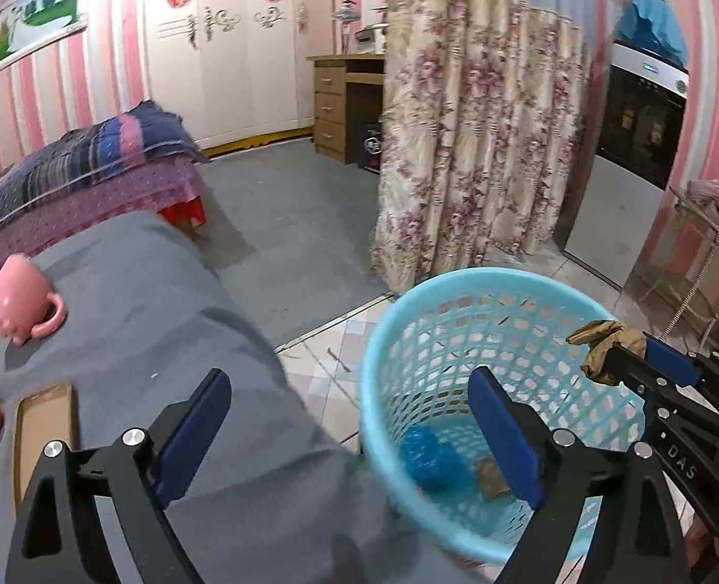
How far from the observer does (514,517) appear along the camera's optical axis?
273mm

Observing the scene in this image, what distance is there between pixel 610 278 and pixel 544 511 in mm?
1498

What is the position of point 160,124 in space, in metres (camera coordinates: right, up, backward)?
(-0.739, 0.625, -0.904)

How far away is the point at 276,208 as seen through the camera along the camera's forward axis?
1472 millimetres

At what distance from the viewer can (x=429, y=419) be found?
38.4 cm

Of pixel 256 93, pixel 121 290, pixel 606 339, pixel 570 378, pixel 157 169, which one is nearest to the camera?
pixel 606 339

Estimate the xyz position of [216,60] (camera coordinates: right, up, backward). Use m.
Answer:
(-1.043, 1.709, -1.731)

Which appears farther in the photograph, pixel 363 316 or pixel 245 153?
pixel 245 153

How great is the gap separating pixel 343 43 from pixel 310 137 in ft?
2.915

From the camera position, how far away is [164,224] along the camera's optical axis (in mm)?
356

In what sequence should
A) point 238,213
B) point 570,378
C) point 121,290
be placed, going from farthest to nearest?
point 238,213 → point 570,378 → point 121,290

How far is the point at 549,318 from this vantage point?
280 millimetres

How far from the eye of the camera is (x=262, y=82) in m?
2.061

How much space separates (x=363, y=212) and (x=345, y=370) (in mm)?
865

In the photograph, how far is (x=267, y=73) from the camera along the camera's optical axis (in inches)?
80.16

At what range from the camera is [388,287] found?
3.433 feet

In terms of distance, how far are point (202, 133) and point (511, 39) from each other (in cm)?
223.3

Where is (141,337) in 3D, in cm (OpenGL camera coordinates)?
(-17.0, -3.7, -20.7)

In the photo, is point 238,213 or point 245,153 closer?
point 238,213

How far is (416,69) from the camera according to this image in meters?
0.537

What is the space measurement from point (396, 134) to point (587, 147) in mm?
1041

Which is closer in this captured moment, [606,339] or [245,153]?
[606,339]

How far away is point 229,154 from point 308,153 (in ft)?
2.103
